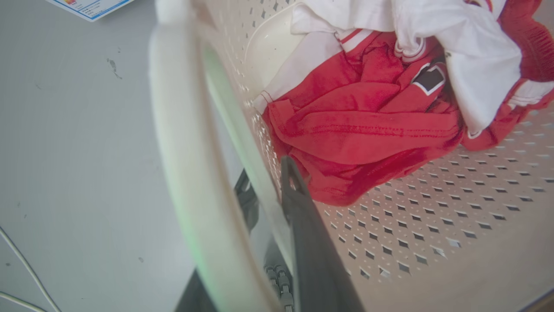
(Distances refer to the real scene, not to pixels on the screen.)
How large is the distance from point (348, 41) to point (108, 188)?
0.500 meters

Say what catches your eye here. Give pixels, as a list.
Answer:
- white loop handle [173, 130]

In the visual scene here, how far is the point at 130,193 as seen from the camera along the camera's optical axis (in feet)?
1.398

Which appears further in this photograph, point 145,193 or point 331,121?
point 145,193

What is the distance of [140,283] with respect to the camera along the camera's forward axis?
466 mm

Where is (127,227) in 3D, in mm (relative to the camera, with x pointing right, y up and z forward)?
(-315, -165, 439)

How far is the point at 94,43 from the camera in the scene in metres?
0.366

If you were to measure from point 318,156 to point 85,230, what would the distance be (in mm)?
533

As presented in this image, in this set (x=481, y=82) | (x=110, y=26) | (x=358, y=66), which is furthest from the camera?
(x=110, y=26)

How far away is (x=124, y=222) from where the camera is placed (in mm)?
436

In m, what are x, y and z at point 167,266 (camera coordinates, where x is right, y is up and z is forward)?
(-0.241, -0.260, 0.463)

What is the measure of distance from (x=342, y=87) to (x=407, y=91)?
0.055 meters

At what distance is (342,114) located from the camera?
0.625 feet

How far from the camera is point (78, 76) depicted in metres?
0.376

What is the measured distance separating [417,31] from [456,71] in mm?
45

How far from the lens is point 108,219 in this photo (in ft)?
1.421

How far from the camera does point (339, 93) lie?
0.200 metres

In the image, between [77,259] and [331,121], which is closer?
[331,121]
